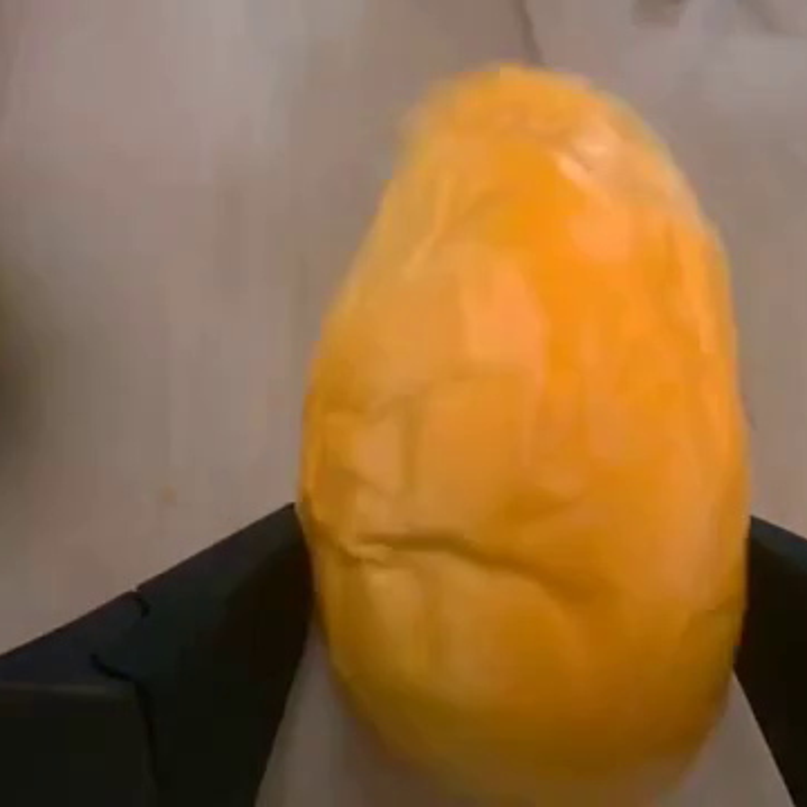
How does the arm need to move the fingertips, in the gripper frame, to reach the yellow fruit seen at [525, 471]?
left 0.1 inches; up 0.8 inches; back 0.9 inches
